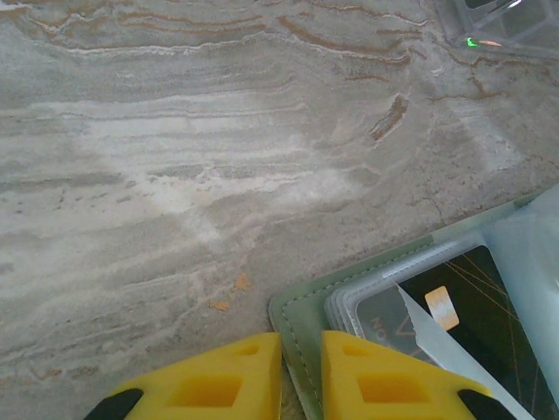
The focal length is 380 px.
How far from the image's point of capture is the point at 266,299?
0.10m

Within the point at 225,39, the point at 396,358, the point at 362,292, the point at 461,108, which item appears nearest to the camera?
the point at 396,358

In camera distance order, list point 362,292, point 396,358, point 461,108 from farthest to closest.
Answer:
point 461,108 → point 362,292 → point 396,358

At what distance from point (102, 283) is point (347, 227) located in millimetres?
67

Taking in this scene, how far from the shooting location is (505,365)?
103 millimetres

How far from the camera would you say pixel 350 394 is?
61mm

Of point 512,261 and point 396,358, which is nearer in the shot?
point 396,358

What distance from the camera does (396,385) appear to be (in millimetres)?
69

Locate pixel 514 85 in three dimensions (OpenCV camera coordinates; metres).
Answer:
(0.104, -0.055, 0.163)

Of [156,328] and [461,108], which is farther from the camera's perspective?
[461,108]

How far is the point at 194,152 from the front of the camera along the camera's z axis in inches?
4.07

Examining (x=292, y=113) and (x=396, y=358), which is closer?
(x=396, y=358)

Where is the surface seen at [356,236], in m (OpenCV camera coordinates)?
(0.023, 0.008, 0.114)

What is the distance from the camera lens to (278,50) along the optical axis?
123 mm

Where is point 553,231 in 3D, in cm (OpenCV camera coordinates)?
(9.1, 0.7, 12.2)

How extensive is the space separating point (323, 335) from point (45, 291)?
0.06m

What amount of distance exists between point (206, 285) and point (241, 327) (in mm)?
14

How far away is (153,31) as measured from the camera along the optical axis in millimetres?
109

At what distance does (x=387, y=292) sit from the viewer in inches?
3.68

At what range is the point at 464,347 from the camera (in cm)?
9.9

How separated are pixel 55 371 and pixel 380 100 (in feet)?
0.40

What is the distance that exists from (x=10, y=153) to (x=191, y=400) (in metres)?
0.07
